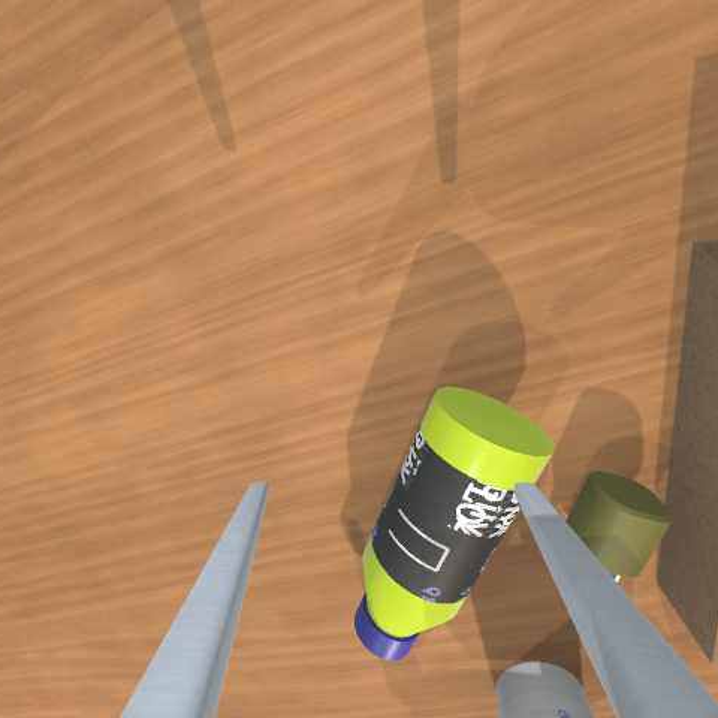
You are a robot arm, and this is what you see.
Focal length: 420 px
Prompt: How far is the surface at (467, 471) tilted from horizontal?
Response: 18 deg

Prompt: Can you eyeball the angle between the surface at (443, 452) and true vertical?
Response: 46 deg

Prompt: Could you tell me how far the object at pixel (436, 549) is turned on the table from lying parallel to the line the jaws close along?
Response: 70 deg

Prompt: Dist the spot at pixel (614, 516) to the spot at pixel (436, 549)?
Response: 7.2 centimeters

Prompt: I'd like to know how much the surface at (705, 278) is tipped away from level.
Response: 90 deg

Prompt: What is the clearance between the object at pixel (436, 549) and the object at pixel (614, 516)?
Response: 3.0 centimeters

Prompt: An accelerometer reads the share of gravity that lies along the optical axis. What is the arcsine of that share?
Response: 71 deg

